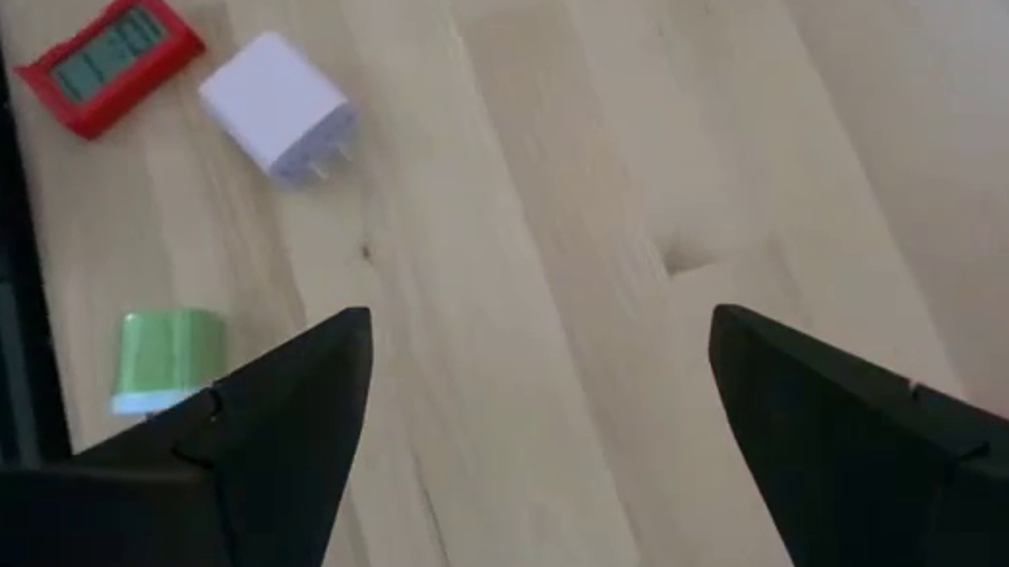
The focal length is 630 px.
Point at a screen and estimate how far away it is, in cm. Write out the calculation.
Position in the image: (113, 59)
Edge pixels: (63, 90), (155, 17)
Size in pixels = √((155 − 63)² + (90 − 17)²) = 117 px
Physical size ≈ 4.7 cm
Distance = focal length × physical size / size in pixels = 630 × 4.7 / 117 = 25.3 cm
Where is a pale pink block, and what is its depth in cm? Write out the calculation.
Position in the image: (277, 105)
Edge pixels: (235, 56), (329, 161)
Size in pixels = √((329 − 235)² + (161 − 56)²) = 141 px
Physical size ≈ 5.2 cm
Distance = focal length × physical size / size in pixels = 630 × 5.2 / 141 = 23.2 cm
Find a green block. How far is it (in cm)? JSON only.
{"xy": [171, 358], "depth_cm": 21.4}
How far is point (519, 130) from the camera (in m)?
0.26
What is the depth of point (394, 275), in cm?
24.8
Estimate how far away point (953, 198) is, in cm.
25.8
